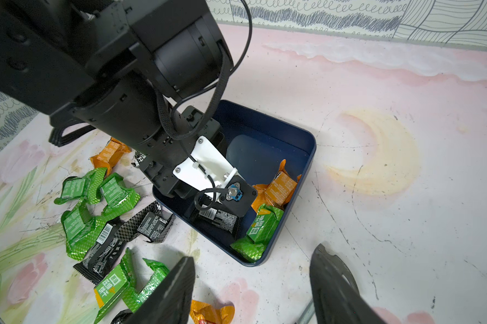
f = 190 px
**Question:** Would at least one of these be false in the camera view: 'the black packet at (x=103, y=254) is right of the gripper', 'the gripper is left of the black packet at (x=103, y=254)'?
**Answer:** Yes

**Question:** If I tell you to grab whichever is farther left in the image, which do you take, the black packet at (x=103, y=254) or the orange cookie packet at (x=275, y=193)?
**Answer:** The black packet

